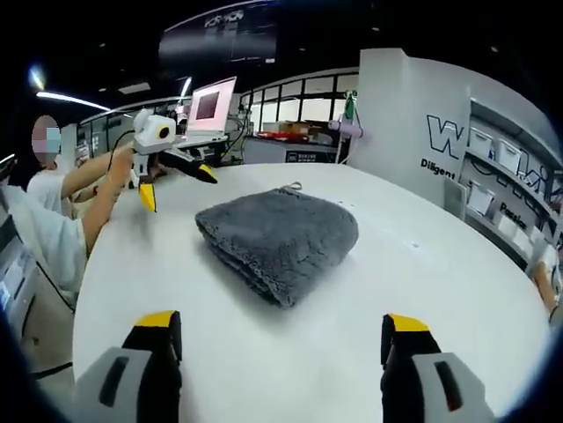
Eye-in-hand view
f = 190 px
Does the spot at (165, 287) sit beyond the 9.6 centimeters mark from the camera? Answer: yes
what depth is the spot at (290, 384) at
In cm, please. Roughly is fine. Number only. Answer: 12
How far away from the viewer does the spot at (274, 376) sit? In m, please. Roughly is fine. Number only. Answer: 0.12
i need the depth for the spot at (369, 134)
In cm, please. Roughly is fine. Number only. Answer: 217
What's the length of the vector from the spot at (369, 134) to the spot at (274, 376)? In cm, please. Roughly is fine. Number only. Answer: 280
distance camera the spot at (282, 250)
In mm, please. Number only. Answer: 197
